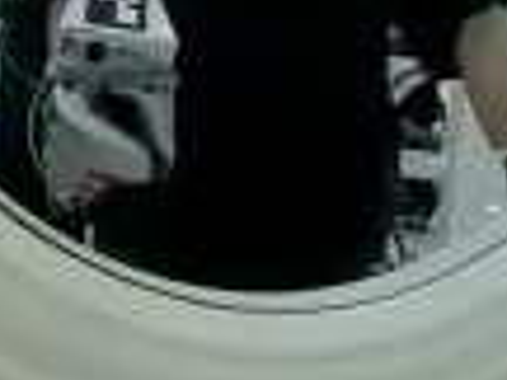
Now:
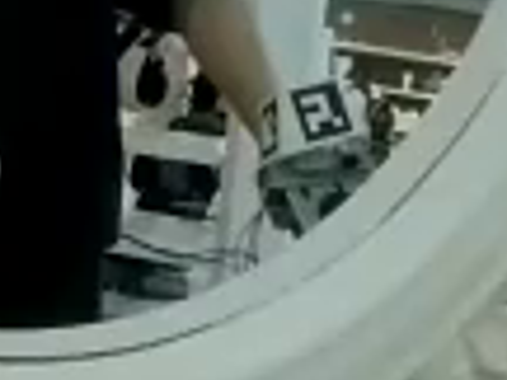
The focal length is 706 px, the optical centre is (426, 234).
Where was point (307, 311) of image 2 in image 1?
[465, 288]
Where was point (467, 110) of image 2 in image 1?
out of view
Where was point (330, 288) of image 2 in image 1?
[487, 270]
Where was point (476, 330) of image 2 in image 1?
out of view
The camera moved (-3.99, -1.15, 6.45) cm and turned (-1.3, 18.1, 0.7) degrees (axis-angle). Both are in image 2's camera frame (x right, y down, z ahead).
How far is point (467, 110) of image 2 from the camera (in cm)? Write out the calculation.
Same point in image 1: out of view, so can't triangulate
Depth ≈ 32.8 cm
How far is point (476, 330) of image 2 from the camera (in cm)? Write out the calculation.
Same point in image 1: out of view, so can't triangulate
Depth ≈ 33.4 cm
